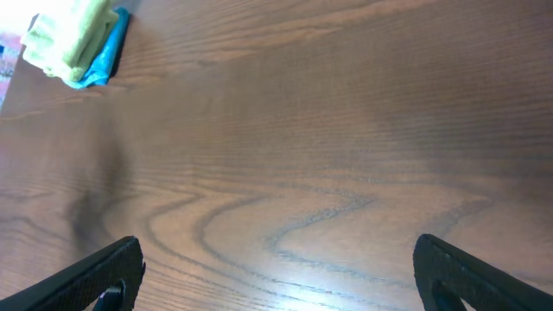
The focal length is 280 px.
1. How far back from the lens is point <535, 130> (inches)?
7.8 inches
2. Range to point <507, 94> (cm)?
21.0 centimeters
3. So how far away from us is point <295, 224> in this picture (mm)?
267 millimeters
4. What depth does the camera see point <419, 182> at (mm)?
225 millimeters
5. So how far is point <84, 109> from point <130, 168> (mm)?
215 millimeters
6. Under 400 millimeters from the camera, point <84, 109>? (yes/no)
no
